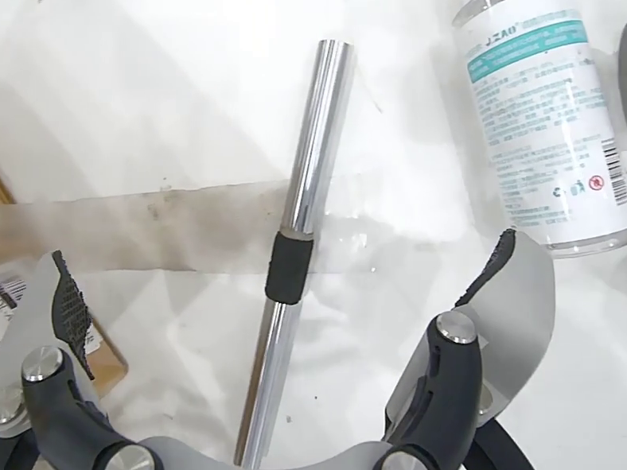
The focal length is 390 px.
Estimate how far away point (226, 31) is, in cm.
20.4
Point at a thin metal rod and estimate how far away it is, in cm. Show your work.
Position in the image: (315, 144)
Opposite edges: (272, 248), (311, 257)
Span in the image = sqrt((311 - 272)**2 + (257 - 248)**2) = 40 px
Actual span ~ 1.9 cm
Depth = focal length * actual span / span in the image = 390 * 1.9 / 40 = 18.5 cm
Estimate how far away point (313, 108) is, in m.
0.19
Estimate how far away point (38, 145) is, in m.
0.26
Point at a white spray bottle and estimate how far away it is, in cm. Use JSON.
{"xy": [542, 127], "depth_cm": 12.1}
